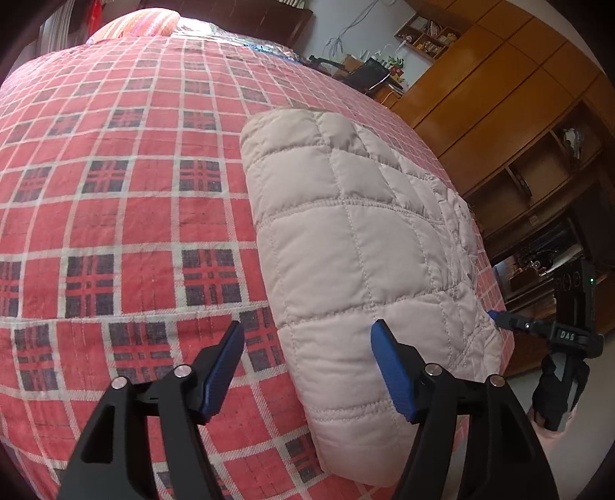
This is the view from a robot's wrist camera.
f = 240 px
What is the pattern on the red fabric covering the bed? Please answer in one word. Plaid
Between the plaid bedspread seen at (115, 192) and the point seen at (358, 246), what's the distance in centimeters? 19.0
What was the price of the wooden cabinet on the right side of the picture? The price of the wooden cabinet cannot be determined from the photo.
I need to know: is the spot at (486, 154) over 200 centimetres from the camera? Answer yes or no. no
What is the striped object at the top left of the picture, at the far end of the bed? It appears to be a pillow with pink and orange stripes.
